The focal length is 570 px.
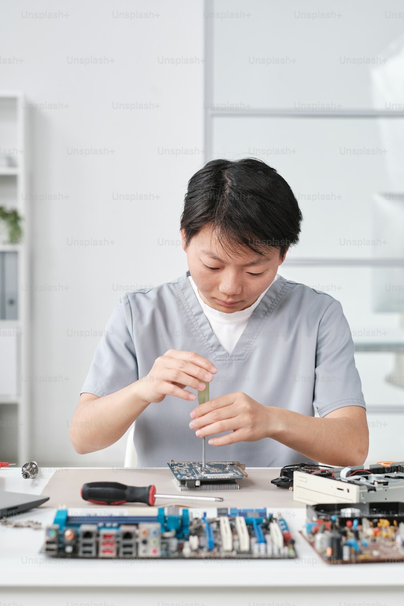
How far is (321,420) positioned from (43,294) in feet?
8.23

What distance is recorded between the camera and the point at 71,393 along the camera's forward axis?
11.3 feet

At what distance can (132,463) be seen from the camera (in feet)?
4.74

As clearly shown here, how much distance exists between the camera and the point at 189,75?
335 centimetres

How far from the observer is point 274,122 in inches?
114

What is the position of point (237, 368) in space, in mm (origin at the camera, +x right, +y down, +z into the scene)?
(92, 170, 1479)

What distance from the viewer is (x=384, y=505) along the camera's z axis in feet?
2.85

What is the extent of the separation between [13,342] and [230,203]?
2.31 meters

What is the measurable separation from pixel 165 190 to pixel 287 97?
91cm

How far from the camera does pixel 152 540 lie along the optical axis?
713mm

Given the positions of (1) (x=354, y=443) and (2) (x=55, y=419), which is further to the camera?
(2) (x=55, y=419)

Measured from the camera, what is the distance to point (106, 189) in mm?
3391

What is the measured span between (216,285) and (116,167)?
7.45ft

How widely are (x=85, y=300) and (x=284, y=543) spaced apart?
281 cm

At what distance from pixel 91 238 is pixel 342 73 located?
1665 mm

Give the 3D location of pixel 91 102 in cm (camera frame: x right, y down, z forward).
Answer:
(-65, -119, 337)

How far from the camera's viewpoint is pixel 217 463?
117cm

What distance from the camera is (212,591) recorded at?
2.31 feet

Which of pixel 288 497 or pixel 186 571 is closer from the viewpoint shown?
pixel 186 571

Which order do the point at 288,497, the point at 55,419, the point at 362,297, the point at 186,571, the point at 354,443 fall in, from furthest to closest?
the point at 55,419 → the point at 362,297 → the point at 354,443 → the point at 288,497 → the point at 186,571

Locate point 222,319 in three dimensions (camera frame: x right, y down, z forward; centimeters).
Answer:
(6, 4, 151)

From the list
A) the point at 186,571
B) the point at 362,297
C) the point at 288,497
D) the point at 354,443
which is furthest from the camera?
the point at 362,297

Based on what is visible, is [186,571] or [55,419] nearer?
[186,571]
